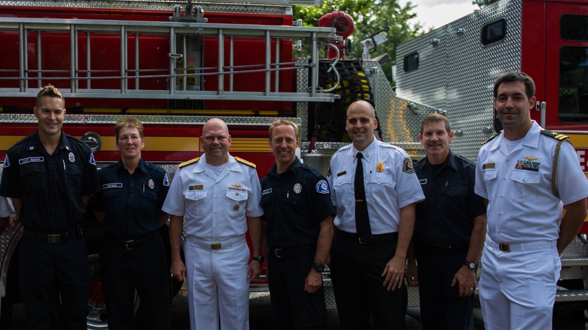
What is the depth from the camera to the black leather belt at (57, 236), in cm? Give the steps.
Edge pixels: (23, 236), (83, 233)
Actual span across the view ≈ 36.1 cm
Span in pixels = √((83 − 23)² + (236 − 233)²) = 60 px
Focal length ≈ 600 px
Depth = focal length × actual span ÷ span in pixels = 600 × 36.1 ÷ 60 = 361.0 cm
